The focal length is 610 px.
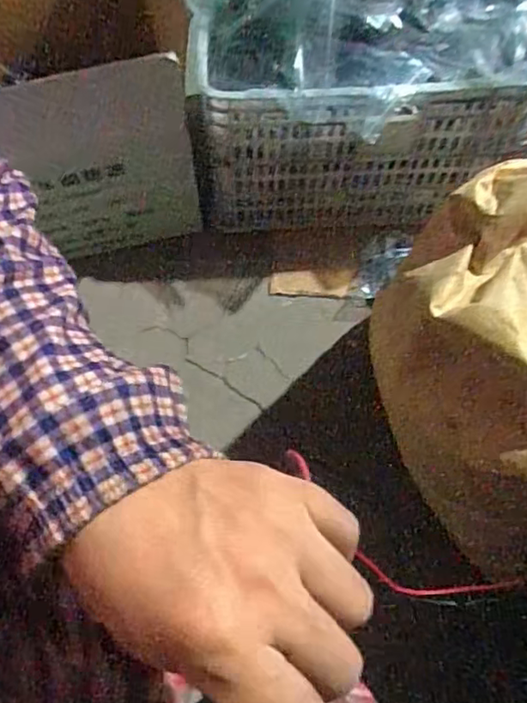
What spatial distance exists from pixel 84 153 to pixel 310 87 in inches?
14.73

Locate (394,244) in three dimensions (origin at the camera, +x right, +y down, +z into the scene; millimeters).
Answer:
(223, -185, 1061)

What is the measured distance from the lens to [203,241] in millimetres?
1142

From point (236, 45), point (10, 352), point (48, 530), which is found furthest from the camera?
point (236, 45)

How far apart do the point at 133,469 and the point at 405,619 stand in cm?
47.7

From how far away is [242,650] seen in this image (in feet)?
0.62

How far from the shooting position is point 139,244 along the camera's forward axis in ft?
3.73

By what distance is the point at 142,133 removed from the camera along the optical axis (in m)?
0.94

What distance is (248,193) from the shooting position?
1092 millimetres

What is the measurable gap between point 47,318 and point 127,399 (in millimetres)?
55

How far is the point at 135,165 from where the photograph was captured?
0.99m

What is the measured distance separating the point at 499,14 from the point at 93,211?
2.263ft

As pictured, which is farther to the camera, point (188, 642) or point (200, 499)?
point (200, 499)

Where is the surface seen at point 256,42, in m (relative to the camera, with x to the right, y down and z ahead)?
(-0.013, -0.483, 0.950)

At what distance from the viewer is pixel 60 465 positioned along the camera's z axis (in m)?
0.22

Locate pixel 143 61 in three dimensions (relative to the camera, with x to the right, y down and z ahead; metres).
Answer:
(-0.159, -0.384, 0.794)

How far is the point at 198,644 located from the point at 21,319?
151 millimetres

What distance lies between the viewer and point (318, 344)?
1.06 m

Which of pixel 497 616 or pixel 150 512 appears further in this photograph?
pixel 497 616

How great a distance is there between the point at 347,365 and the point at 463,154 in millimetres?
385

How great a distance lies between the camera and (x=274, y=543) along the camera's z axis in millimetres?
210

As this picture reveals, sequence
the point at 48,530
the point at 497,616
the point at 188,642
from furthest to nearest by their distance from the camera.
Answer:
the point at 497,616
the point at 48,530
the point at 188,642

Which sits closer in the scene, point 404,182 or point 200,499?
point 200,499
